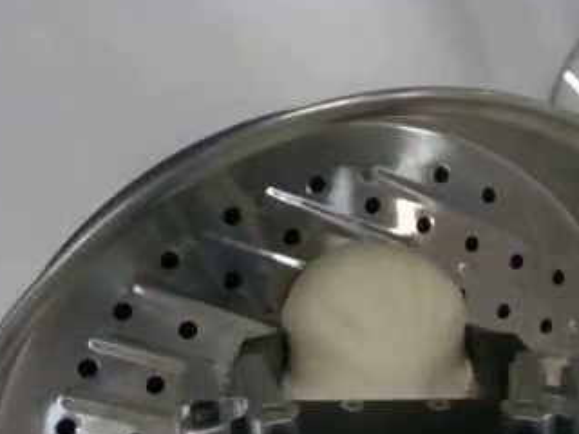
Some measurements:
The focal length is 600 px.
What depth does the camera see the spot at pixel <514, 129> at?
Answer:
Looks like 20.2 cm.
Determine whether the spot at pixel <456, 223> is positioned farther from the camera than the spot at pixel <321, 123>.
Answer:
yes
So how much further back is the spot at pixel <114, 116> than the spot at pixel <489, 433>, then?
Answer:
I'd say 21.5 cm.
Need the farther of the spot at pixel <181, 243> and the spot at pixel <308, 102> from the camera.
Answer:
The spot at pixel <308, 102> is further.
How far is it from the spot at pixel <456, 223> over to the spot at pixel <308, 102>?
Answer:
Straight line: 16.6 cm.
